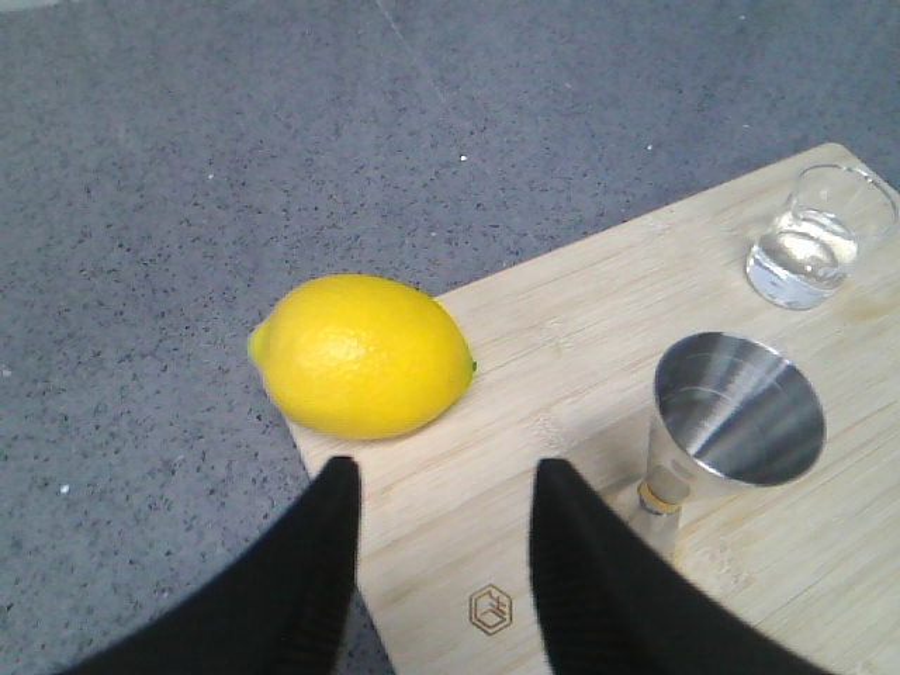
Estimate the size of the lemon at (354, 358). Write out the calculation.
True size: about 7.5 cm
Endpoints: (272, 398), (446, 314)
Size in the image = sqrt((446 - 272)^2 + (398 - 314)^2) = 193 px
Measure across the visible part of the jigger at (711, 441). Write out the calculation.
True size: about 4.2 cm
Endpoints: (662, 357), (740, 489)
Size in the image = sqrt((740 - 662)^2 + (489 - 357)^2) = 153 px
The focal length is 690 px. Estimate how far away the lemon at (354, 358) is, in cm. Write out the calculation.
Depth = focal length * true size / size in the image = 690 * 7.5 / 193 = 26.8 cm
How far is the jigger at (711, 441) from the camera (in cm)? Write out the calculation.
Depth = focal length * true size / size in the image = 690 * 4.2 / 153 = 18.9 cm
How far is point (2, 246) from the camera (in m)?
0.367
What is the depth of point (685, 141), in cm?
46.1
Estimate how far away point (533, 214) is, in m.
0.412
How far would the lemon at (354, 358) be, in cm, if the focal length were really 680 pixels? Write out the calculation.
Depth = focal length * true size / size in the image = 680 * 7.5 / 193 = 26.4 cm
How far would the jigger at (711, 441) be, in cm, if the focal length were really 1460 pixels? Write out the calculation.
Depth = focal length * true size / size in the image = 1460 * 4.2 / 153 = 40.1 cm
